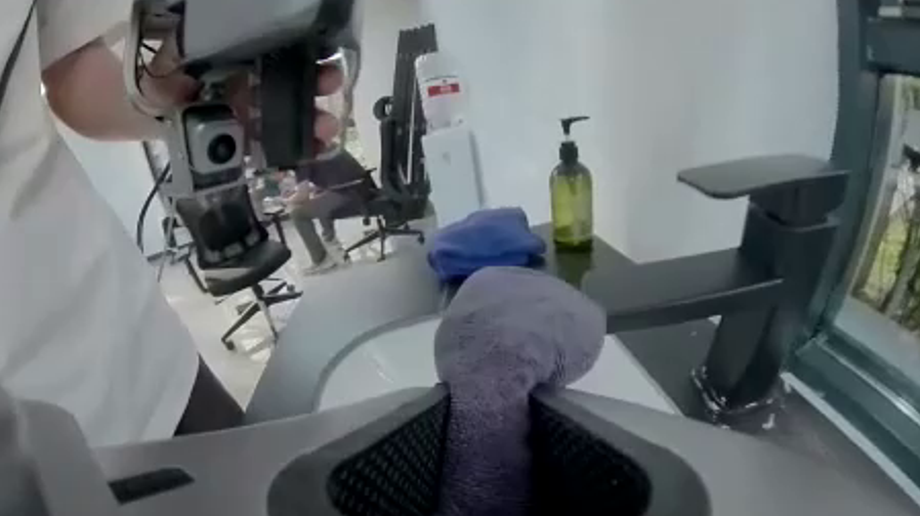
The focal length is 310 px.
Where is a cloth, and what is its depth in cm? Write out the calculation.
Position in the image: (494, 234)
Opposite edges: (429, 252), (532, 232)
Size in the image = √((532 - 429)² + (252 - 232)²) = 105 px
Real size ≈ 15.0 cm
Depth = focal length · real size / size in the image = 310 · 15.0 / 105 = 44.3 cm
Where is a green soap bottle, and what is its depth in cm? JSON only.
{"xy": [572, 181], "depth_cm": 40.0}
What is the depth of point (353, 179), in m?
2.07
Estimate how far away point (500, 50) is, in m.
0.97
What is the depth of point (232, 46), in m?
0.09
